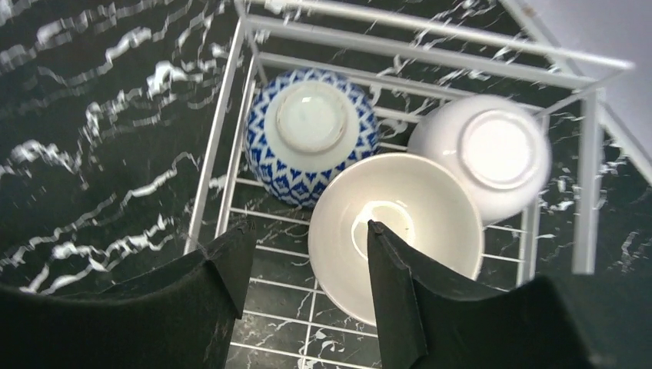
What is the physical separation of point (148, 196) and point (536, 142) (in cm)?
33.9

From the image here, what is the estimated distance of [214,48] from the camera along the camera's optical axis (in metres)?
0.343

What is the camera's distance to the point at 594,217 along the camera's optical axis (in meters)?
0.336

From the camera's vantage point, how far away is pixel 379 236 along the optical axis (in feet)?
0.383

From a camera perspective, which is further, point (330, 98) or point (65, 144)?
point (65, 144)

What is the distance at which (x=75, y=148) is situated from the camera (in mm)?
328

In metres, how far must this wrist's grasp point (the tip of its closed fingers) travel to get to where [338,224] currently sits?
0.105

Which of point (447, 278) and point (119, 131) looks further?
point (119, 131)

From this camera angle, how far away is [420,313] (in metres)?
0.067

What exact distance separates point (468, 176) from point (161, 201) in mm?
278

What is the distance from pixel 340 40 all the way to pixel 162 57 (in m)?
0.208

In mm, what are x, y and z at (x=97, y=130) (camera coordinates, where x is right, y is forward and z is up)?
(-230, 331, 58)

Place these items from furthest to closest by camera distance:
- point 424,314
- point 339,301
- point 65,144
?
1. point 65,144
2. point 339,301
3. point 424,314

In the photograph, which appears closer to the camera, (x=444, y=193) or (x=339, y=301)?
(x=339, y=301)

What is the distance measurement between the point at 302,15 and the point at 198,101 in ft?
0.461

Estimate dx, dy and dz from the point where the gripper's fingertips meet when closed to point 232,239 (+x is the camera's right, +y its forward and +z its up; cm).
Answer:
(-2.5, -3.4, 0.0)

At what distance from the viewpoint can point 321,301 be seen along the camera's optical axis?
317 mm

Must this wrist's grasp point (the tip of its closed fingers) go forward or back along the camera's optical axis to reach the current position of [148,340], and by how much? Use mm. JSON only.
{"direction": "back", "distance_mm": 91}

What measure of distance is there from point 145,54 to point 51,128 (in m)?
0.119

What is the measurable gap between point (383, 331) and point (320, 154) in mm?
149

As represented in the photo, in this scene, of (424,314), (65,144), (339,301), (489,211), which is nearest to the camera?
(424,314)

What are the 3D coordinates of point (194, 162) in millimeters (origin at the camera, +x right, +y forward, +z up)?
(-130, 329, 25)

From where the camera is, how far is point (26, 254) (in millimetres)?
316

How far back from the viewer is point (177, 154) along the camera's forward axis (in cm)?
33.0

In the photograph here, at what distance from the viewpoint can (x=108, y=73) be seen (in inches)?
13.29

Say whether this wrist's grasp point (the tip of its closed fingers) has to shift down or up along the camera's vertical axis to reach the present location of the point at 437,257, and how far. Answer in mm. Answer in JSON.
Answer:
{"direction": "down", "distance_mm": 35}

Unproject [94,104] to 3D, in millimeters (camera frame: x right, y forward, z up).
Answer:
(-234, 334, 85)
